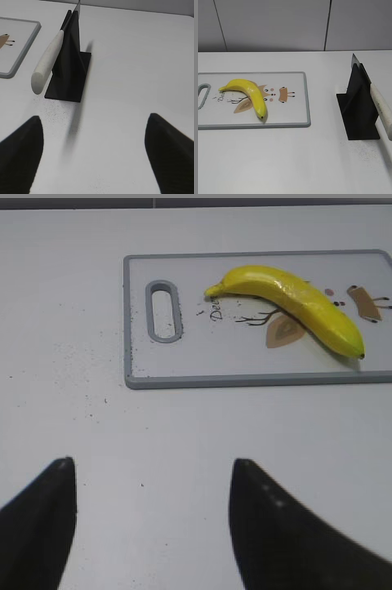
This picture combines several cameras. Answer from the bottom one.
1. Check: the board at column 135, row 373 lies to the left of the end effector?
Yes
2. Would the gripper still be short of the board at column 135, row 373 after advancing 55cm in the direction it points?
No
